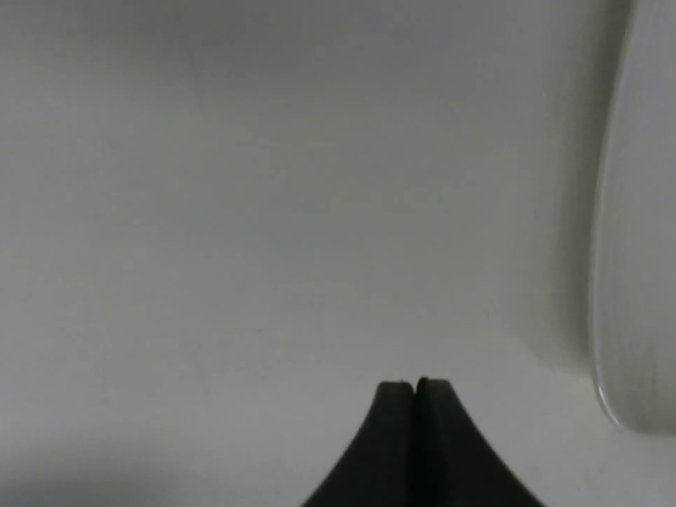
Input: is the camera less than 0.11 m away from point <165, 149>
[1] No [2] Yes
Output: 1
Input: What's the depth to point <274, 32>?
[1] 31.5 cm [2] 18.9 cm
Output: 2
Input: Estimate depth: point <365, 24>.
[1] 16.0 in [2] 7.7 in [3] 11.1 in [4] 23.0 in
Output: 2
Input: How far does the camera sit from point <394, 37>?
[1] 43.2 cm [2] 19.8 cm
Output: 2
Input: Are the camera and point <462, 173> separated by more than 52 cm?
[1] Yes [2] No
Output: 2
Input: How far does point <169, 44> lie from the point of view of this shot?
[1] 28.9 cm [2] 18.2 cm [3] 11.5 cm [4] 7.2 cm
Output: 2
